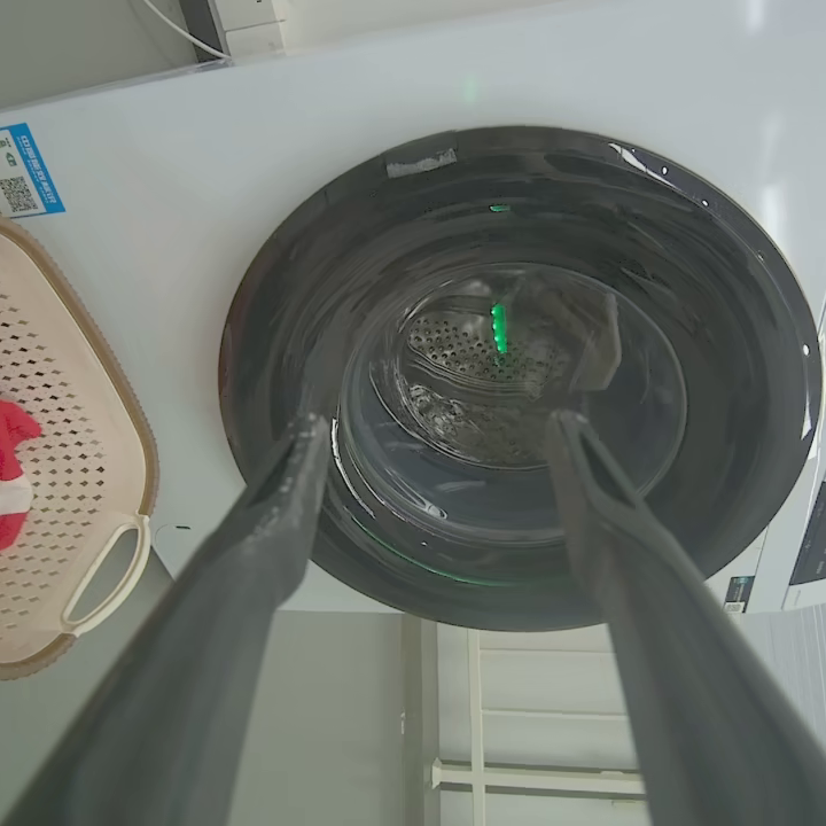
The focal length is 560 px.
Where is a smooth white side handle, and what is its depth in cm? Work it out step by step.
Position in the image: (77, 626)
Endpoints: (74, 634), (149, 522)
Size in the image = sqrt((149 - 74)^2 + (634 - 522)^2) = 135 px
Physical size ≈ 11.1 cm
Distance = focal length * physical size / size in the image = 560 * 11.1 / 135 = 46.0 cm
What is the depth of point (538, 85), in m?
0.369
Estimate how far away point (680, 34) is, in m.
0.345
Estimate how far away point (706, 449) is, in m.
0.493
